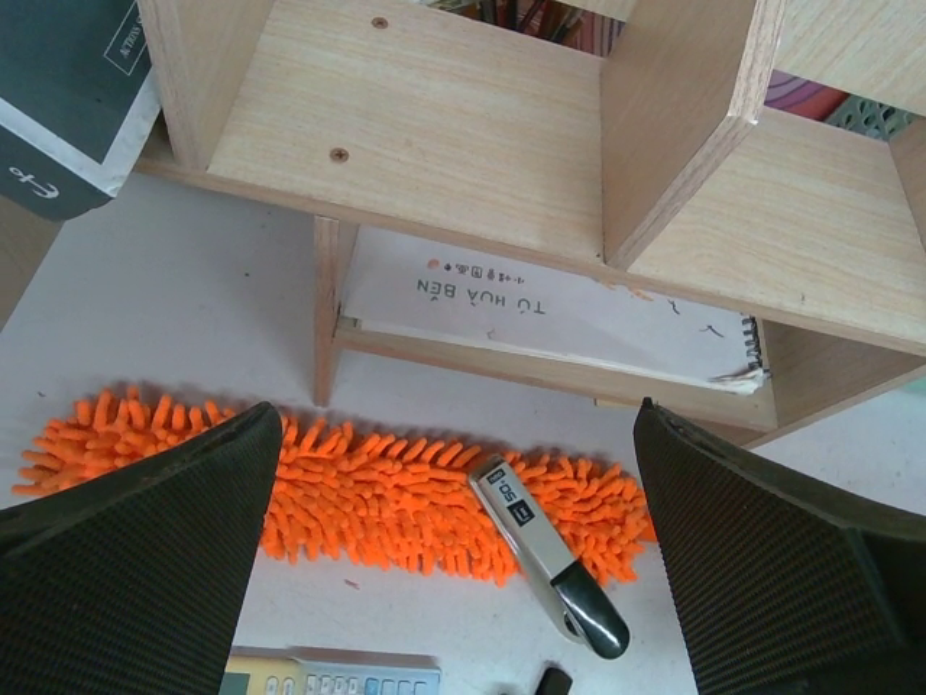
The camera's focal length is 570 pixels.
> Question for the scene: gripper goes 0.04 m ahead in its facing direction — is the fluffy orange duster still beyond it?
Yes.
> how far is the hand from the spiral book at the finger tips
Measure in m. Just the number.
0.220
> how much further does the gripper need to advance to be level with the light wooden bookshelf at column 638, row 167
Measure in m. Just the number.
0.131
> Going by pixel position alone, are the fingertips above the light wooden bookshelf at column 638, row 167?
No.
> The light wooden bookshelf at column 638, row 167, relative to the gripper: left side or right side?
right
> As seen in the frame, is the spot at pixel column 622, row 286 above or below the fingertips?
Above.
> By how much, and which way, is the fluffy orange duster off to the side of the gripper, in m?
left: 0.052
